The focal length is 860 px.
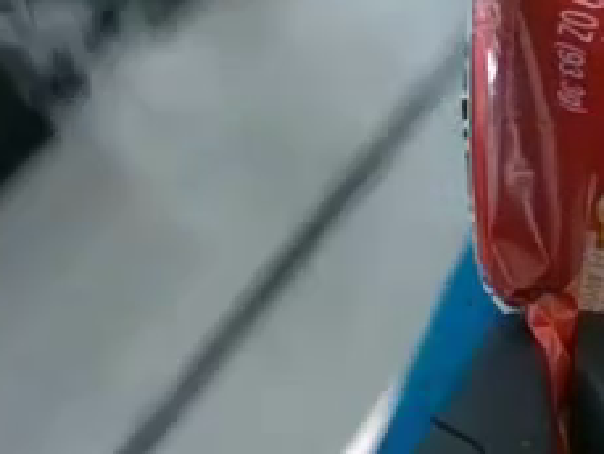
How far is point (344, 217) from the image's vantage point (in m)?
1.80

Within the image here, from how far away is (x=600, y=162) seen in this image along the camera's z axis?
0.334 feet

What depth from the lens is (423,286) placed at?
5.107 ft

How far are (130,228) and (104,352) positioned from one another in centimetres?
37.2

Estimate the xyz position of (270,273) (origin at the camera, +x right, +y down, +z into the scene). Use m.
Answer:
(-0.056, 0.093, 1.807)

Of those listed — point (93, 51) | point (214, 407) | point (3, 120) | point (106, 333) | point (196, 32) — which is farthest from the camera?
point (93, 51)

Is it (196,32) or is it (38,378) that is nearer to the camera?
(38,378)

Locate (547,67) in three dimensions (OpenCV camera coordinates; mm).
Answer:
(30, -20, 100)

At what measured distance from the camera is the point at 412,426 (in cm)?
25.7

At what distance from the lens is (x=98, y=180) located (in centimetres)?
241.3

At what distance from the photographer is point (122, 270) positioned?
2.08 meters

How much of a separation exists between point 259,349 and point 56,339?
1.877 feet

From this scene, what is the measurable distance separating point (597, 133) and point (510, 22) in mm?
17

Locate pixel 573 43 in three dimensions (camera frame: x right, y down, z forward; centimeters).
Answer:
(3.3, -2.3, 10.0)

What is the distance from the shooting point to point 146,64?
2.76m

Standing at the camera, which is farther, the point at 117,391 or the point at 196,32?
the point at 196,32

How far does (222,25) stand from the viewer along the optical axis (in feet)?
8.84

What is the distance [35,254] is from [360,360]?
3.644ft

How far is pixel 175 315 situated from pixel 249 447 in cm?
43.3

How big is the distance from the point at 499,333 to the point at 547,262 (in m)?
0.01

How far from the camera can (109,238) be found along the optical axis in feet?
7.22

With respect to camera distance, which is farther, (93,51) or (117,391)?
(93,51)

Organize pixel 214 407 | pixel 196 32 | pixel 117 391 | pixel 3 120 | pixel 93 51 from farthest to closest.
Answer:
pixel 93 51, pixel 196 32, pixel 3 120, pixel 117 391, pixel 214 407
